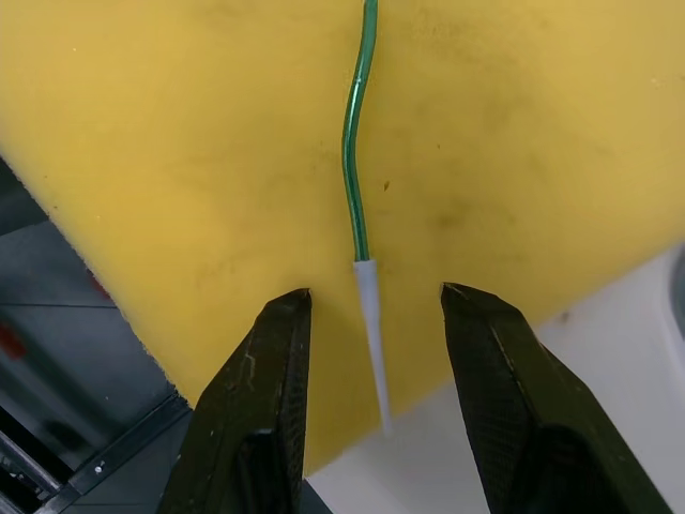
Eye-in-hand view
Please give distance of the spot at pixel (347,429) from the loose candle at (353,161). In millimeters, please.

approximately 67 millimeters

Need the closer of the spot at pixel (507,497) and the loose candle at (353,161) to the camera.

the spot at pixel (507,497)

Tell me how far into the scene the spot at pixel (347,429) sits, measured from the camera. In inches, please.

approximately 4.1 inches

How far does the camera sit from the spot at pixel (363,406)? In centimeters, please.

approximately 10.5 centimeters

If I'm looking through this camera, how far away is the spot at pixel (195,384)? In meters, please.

approximately 0.100 meters

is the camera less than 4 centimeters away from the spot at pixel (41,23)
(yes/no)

no

